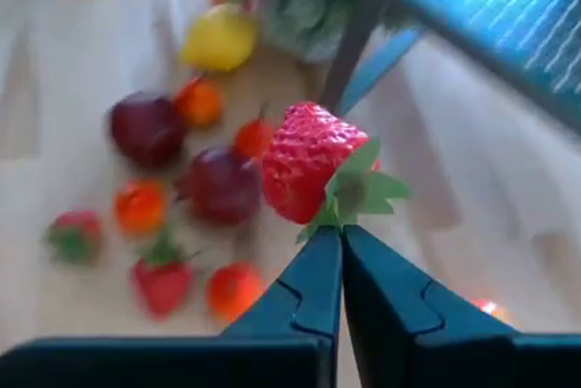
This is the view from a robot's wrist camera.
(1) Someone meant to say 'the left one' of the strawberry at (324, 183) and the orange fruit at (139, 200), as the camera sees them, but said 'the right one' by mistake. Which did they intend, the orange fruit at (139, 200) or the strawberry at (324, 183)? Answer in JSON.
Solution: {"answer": "the orange fruit"}
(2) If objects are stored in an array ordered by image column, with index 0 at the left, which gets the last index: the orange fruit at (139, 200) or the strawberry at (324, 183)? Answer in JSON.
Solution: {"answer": "the strawberry"}
